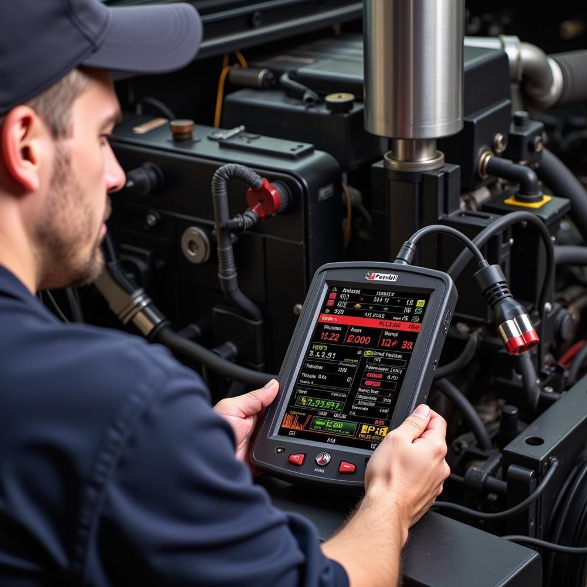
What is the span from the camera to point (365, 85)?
55.4 inches

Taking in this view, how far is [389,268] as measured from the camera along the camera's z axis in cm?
120

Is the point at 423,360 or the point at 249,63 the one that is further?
the point at 249,63

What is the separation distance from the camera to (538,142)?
1664mm

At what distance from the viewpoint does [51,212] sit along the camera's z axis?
0.83 m

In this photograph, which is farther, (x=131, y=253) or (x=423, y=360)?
(x=131, y=253)

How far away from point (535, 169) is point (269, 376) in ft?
2.25

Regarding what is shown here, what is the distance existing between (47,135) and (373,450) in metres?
0.53

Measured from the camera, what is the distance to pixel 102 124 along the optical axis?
88cm

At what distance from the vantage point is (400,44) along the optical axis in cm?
133

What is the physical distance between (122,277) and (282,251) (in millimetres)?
315

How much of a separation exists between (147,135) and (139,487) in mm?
1097

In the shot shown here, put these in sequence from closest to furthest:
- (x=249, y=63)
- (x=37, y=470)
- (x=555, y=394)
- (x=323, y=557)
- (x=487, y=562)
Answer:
(x=37, y=470), (x=323, y=557), (x=487, y=562), (x=555, y=394), (x=249, y=63)

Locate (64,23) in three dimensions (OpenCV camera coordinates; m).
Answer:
(-0.20, -0.24, 0.82)

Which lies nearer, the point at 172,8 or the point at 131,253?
the point at 172,8

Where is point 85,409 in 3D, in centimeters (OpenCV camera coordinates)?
(-16, 9, 71)

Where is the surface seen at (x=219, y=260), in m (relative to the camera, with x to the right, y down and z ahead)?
(-0.12, -0.05, 1.51)

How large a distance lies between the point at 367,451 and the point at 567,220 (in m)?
1.39

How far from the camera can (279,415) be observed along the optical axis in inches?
46.3

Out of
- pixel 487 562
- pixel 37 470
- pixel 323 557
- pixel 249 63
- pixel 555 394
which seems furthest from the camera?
pixel 249 63

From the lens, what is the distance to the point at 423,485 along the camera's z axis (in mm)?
1042

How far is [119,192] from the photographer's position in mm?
1725

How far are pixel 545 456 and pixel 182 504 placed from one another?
679mm
